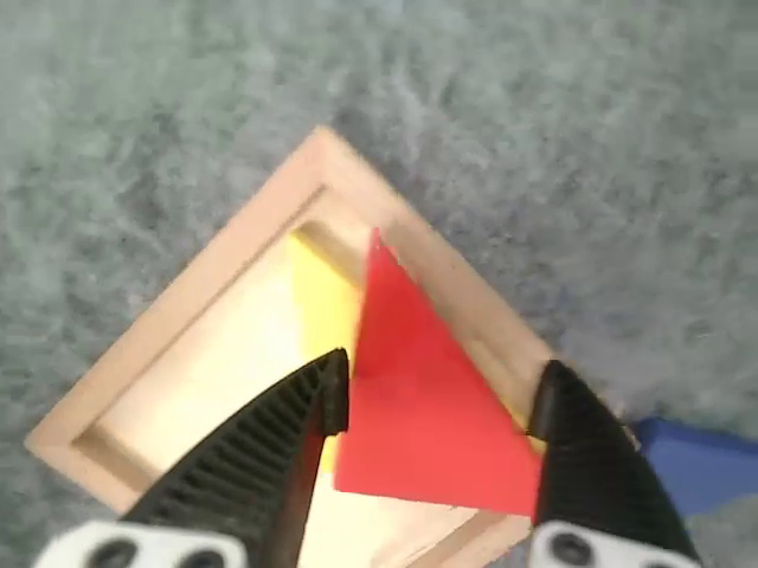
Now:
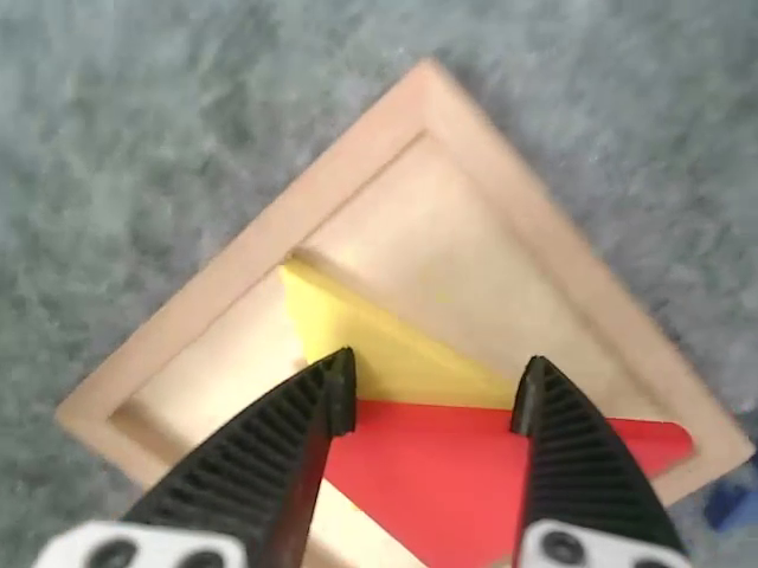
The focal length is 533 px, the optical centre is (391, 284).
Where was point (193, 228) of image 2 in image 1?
[116, 289]
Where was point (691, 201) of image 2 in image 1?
[530, 262]
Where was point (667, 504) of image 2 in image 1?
hidden
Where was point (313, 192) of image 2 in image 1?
[209, 260]
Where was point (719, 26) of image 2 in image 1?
[536, 123]
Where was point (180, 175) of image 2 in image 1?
[103, 246]
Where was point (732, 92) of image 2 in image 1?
[553, 175]
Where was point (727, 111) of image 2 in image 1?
[551, 190]
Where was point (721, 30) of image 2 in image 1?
[538, 126]
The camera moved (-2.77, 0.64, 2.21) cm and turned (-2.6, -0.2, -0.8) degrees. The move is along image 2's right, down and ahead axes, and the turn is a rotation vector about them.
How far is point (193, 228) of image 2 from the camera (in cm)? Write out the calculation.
In image 1: (116, 289)
Lens distortion: small
Corrected for the turn = (116, 289) rotated by (2.6, 0.2, 0.8) degrees = (118, 261)
Disparity in x = 118 - 193 = -75 px
Pixels from centre = 118 - 391 = -273 px
Depth = (focal length * move right - pixels from centre * move ahead) / disparity = (533 * (-2.77) - (-273) * 2.21) / (-75) = (-1476.41 - (-603.33)) / (-75) = -873.08 / (-75) = 11.6 cm
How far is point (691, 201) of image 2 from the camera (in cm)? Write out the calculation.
In image 1: (530, 262)
Lens distortion: small
Corrected for the turn = (530, 262) rotated by (2.6, 0.2, 0.8) degrees = (533, 240)
Disparity in x = 533 - 691 = -158 px
Pixels from centre = 533 - 391 = 142 px
Depth = (focal length * move right - pixels from centre * move ahead) / disparity = (533 * (-2.77) - 142 * 2.21) / (-158) = (-1476.41 - 313.82) / (-158) = -1790.23 / (-158) = 11.3 cm
